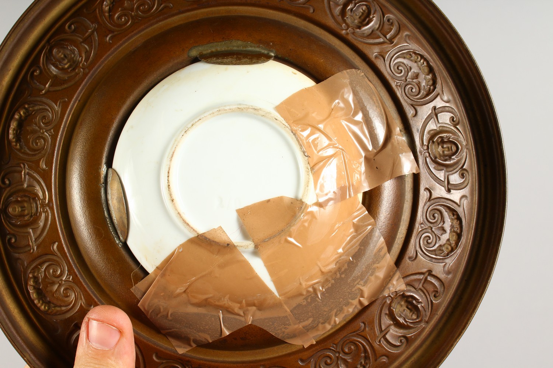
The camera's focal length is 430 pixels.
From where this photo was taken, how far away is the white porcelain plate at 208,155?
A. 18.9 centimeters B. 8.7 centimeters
A
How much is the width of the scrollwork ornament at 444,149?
2.1 centimeters
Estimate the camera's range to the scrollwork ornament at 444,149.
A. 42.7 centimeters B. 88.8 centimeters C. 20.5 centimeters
C
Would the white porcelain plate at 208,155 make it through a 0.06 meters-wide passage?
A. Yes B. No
B
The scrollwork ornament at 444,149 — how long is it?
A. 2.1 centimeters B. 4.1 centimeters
B
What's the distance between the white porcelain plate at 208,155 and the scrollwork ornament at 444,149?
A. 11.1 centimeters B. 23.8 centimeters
A
